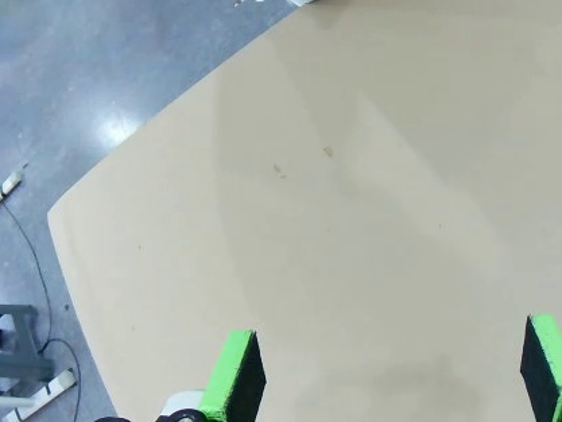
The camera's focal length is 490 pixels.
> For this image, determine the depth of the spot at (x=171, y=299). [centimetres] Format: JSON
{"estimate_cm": 52.8}
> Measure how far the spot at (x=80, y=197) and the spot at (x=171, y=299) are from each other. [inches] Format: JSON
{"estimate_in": 8.2}
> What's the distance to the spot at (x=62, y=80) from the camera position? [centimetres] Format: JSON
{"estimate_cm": 205.4}
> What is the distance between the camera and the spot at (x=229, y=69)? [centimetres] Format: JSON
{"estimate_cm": 57.5}
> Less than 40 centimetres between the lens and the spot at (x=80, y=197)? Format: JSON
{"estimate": false}
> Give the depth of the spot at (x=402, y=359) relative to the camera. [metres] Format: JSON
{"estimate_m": 0.420}
